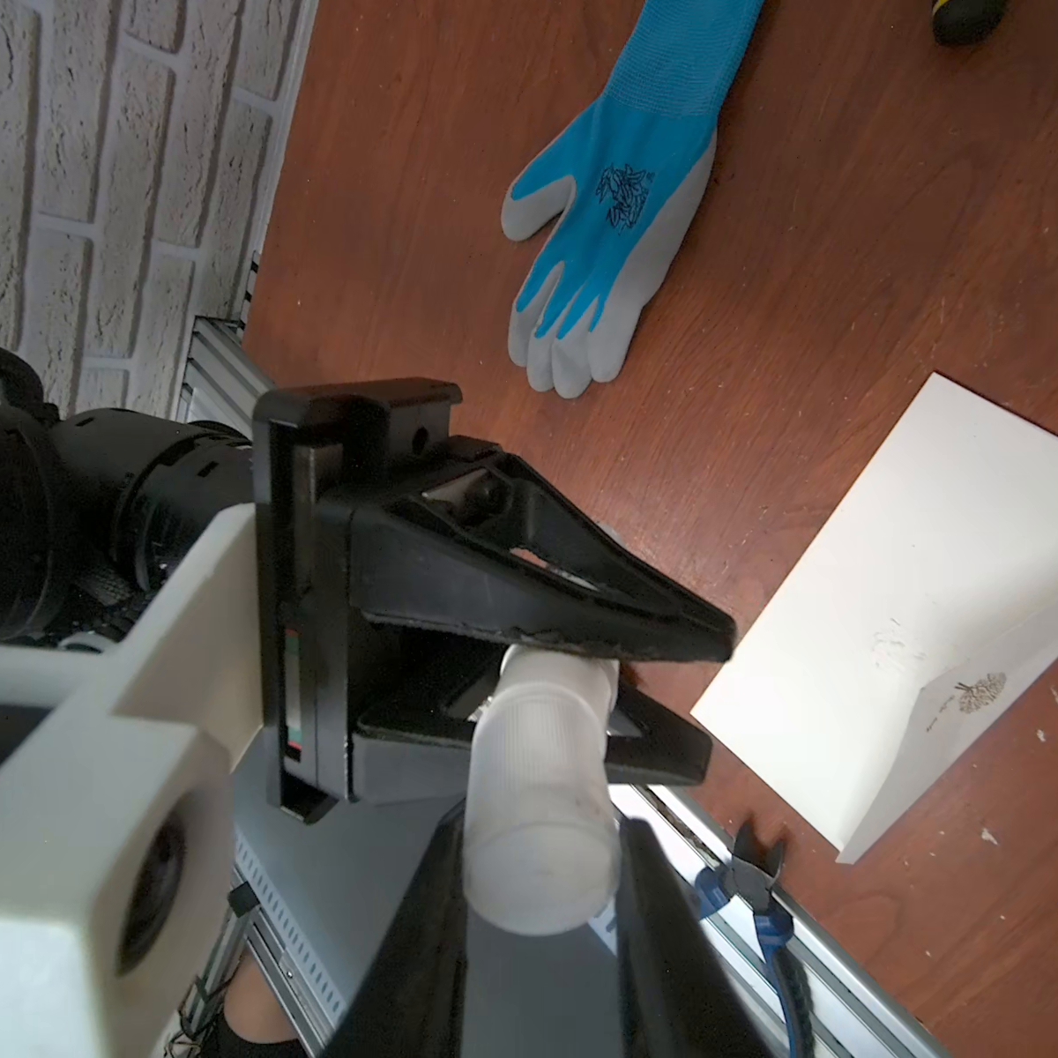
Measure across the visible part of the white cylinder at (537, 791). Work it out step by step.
True span ~ 2.1 cm
Edges: (468, 791), (607, 791)
Span in the image = 607 - 468 = 139 px
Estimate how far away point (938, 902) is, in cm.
30.7
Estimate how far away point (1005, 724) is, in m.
0.28
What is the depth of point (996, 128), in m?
0.26
